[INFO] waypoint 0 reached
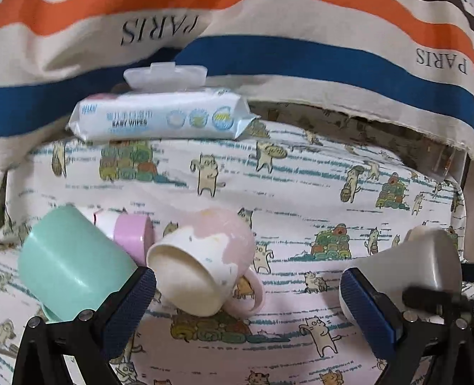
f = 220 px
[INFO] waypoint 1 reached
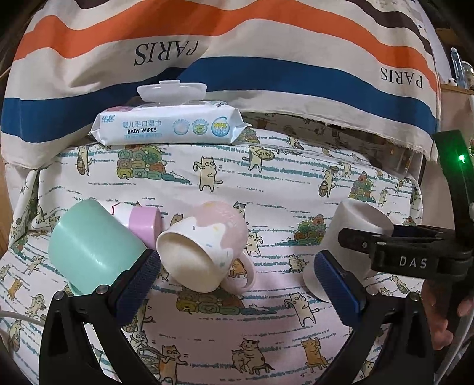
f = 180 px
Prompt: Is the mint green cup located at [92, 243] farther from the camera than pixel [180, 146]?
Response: No

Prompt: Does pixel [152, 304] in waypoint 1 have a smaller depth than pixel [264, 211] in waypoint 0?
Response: Yes

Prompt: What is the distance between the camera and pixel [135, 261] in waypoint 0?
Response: About 21 cm

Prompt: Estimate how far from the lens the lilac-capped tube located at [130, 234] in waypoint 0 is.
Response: About 21 cm

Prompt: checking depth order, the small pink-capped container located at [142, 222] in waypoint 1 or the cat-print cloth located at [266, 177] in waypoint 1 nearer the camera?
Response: The small pink-capped container

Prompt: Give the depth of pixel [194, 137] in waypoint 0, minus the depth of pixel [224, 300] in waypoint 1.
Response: 5 cm

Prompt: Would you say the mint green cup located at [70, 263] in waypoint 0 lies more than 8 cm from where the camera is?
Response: Yes

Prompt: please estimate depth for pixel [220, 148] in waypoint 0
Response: About 24 cm

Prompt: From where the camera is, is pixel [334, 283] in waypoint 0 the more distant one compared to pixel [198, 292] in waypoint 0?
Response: Yes

